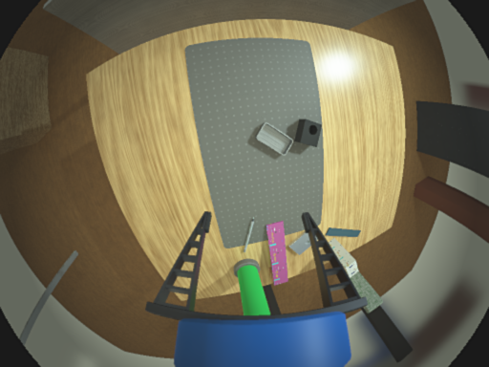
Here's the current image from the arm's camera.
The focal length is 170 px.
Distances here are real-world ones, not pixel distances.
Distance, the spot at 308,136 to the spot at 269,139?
0.095 m

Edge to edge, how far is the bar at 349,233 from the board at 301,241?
0.031 m

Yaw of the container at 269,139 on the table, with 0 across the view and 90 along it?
30 deg

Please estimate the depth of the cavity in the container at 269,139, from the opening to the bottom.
0.014 m

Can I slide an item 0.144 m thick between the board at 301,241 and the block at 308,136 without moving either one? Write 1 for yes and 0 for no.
1

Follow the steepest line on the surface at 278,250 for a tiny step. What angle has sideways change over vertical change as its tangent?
81 deg

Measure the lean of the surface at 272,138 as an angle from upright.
90 deg

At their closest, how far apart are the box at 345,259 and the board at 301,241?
0.068 m

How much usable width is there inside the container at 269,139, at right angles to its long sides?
0.042 m

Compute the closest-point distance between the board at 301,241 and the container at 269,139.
0.266 m

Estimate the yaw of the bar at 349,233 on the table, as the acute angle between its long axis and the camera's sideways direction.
16 deg

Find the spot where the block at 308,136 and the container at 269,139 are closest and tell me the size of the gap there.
0.011 m

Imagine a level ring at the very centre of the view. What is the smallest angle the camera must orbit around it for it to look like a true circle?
21 deg

